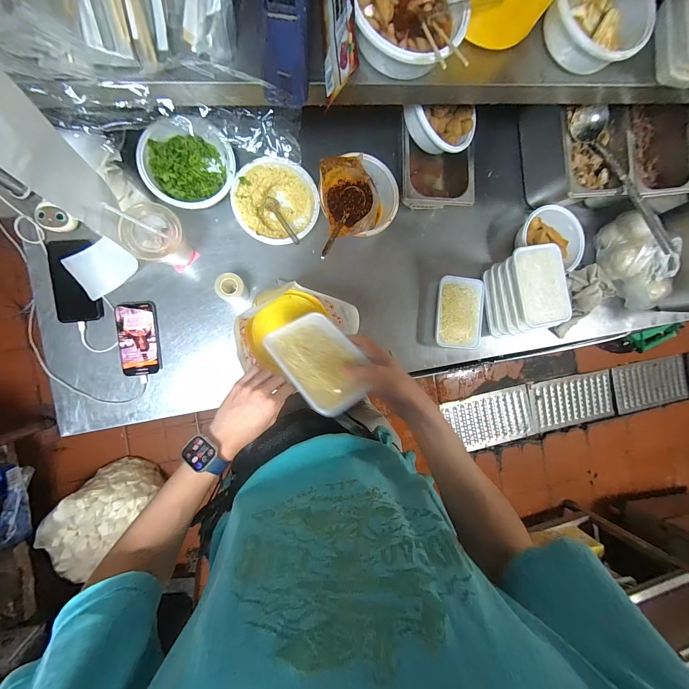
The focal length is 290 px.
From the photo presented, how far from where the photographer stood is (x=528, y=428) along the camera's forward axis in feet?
5.526

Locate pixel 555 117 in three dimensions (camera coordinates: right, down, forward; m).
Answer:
(0.438, -0.471, 0.606)

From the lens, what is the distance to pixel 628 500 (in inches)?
63.56

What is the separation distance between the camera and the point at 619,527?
158.6cm

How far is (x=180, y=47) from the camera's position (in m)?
0.381

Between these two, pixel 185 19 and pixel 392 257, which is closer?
pixel 185 19

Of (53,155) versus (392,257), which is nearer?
(53,155)

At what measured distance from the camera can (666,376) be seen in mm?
1729

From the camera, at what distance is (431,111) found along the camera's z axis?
0.584 metres

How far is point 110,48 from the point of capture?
0.359 metres

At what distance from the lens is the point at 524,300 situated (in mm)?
594

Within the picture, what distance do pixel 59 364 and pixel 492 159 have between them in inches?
41.23

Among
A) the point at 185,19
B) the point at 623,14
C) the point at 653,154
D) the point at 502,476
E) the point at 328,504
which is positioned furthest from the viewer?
the point at 502,476

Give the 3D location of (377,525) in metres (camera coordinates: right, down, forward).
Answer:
(0.034, 0.189, 0.305)

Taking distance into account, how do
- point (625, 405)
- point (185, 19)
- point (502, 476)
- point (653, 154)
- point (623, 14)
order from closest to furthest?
point (185, 19) → point (623, 14) → point (653, 154) → point (502, 476) → point (625, 405)

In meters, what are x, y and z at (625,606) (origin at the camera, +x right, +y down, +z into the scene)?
(0.257, 0.240, 0.267)

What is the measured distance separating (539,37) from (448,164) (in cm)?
22.4

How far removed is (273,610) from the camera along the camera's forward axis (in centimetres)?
22.6

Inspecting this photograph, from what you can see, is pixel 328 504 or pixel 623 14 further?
pixel 623 14

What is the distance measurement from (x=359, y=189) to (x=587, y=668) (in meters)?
0.713

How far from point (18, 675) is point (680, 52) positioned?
117.1 cm

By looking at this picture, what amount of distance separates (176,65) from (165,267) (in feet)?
1.085

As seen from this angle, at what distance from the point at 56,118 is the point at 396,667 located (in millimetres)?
663
